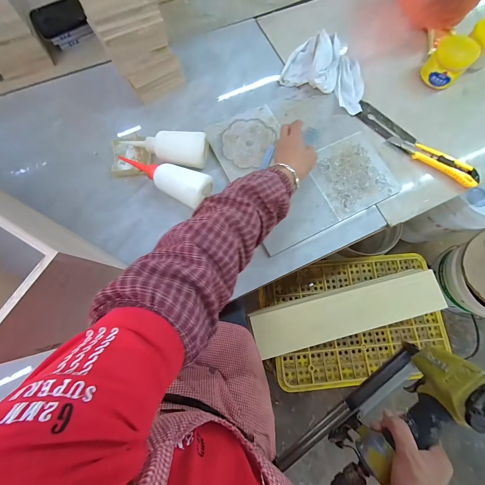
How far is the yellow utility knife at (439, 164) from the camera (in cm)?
46.0
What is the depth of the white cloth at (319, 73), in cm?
48.7
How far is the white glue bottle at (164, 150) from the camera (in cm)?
43.0
